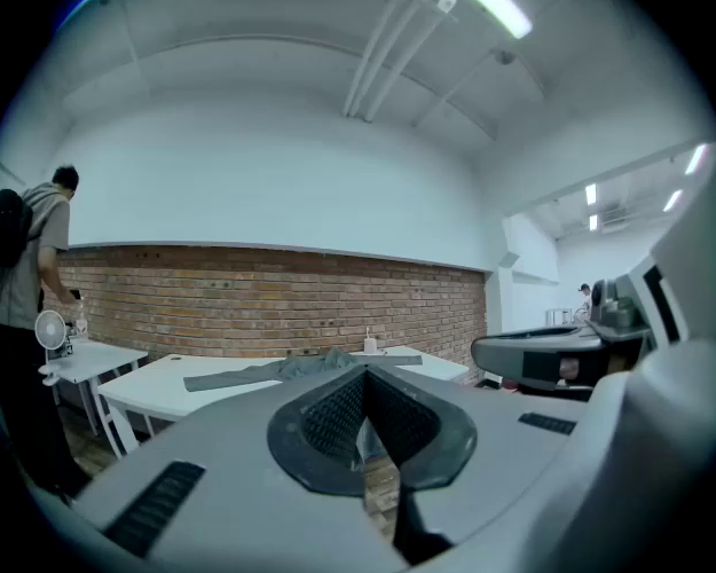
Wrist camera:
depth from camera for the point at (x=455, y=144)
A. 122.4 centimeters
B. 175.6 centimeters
B.
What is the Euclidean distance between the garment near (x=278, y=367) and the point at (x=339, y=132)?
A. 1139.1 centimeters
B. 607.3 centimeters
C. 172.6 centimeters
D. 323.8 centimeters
C.
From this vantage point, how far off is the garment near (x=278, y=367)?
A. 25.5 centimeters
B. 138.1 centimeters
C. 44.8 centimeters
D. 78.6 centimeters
D.
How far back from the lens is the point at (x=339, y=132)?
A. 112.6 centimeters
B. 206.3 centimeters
A.
